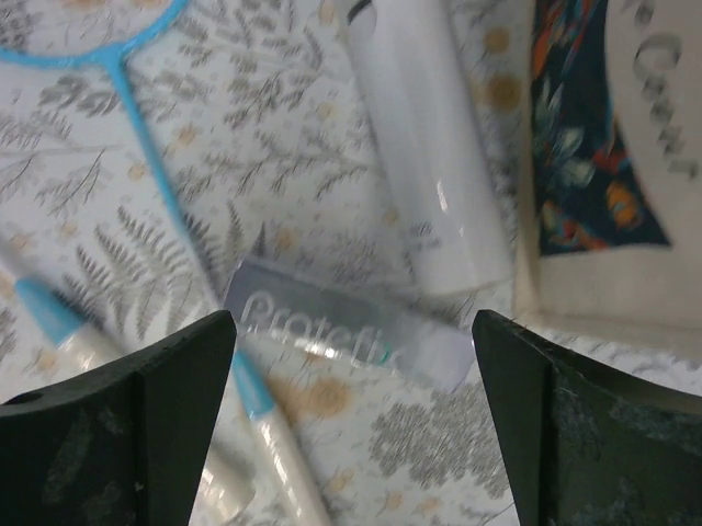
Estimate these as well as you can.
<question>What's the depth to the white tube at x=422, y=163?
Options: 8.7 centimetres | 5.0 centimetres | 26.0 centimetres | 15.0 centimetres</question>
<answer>26.0 centimetres</answer>
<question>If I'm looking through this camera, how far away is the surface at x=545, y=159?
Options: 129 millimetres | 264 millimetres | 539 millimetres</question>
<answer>264 millimetres</answer>
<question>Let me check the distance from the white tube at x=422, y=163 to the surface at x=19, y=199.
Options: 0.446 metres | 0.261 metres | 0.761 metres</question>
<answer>0.261 metres</answer>
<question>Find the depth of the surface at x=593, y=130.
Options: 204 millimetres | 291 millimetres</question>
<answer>204 millimetres</answer>
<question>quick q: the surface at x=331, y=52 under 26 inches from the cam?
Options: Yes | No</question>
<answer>Yes</answer>
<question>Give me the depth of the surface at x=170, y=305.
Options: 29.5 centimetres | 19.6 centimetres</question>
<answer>29.5 centimetres</answer>
